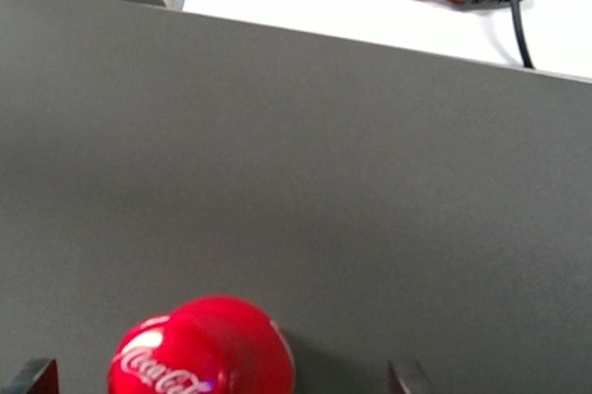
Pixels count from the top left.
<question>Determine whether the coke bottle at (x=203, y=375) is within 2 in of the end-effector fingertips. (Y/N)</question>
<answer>Y.</answer>
